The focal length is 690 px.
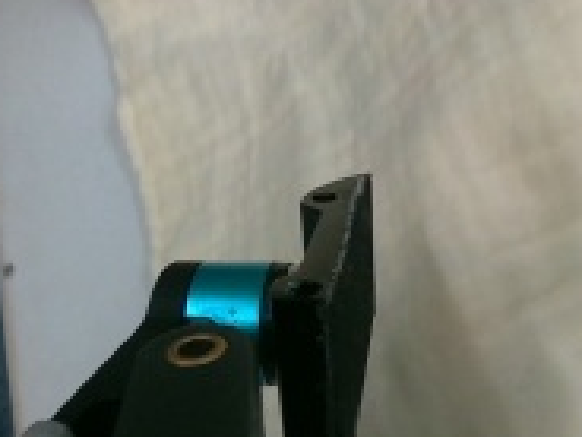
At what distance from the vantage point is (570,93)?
14.7 centimetres

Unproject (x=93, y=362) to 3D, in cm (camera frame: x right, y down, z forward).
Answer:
(-4.2, 3.1, 16.1)

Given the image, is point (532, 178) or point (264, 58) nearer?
point (532, 178)

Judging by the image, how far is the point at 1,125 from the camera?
8.24 inches

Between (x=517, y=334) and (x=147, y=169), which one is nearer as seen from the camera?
(x=517, y=334)

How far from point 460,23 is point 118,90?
0.097 m

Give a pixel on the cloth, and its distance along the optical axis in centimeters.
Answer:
[447,64], 16.6 centimeters

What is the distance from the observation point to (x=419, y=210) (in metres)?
0.152

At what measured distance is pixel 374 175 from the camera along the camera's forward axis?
16.2 centimetres

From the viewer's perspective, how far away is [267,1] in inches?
7.99

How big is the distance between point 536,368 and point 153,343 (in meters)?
0.084

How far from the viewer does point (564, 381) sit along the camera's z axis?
12.6cm

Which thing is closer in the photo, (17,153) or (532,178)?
(532,178)

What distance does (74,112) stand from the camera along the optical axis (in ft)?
0.670

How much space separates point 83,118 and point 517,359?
0.134 meters

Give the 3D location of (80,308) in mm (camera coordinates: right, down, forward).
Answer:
(-47, 21, 169)

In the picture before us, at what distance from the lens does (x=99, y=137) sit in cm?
19.6
